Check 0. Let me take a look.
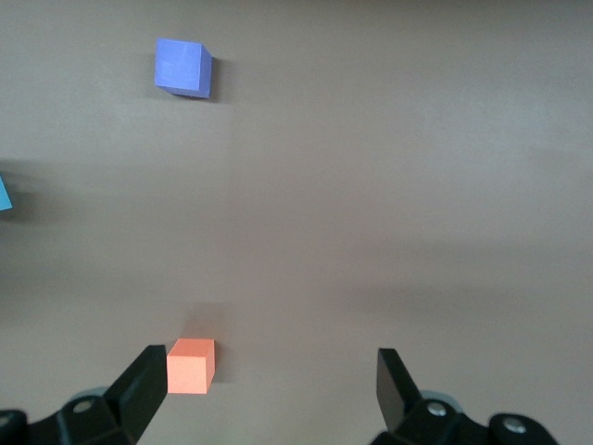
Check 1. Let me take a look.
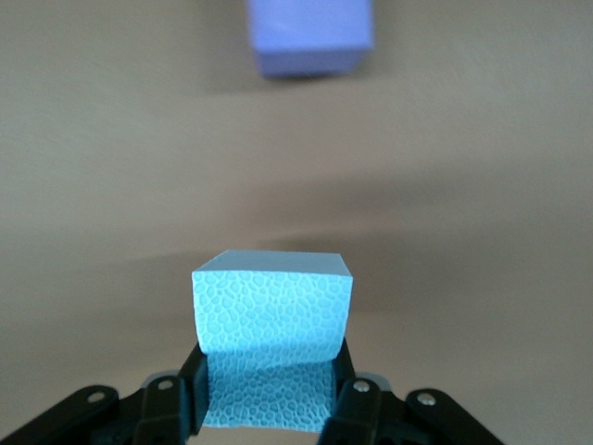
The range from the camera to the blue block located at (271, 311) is 13 centimetres.
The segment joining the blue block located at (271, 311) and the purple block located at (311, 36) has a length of 13 centimetres.
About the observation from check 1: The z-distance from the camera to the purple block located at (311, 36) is 18 centimetres.
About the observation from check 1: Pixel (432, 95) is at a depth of 25 centimetres.
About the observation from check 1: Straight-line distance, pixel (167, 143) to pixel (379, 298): 19 centimetres.
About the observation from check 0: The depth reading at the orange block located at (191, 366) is 55 centimetres.
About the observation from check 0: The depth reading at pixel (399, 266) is 58 centimetres.
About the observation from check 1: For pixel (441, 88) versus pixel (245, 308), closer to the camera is pixel (245, 308).
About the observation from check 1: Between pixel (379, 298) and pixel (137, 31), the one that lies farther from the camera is pixel (379, 298).
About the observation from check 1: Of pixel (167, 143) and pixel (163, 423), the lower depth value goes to pixel (163, 423).
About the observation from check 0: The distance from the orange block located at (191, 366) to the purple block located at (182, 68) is 43 centimetres.
